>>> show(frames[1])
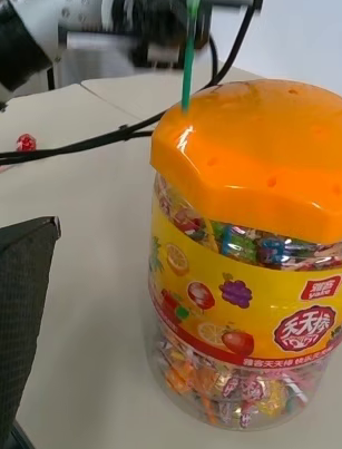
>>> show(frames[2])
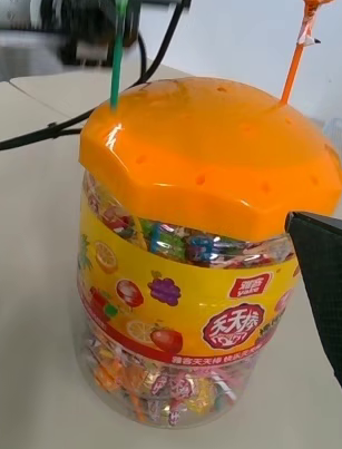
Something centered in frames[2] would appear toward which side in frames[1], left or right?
right
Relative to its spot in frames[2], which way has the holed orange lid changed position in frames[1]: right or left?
right
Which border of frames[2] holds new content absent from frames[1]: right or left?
right
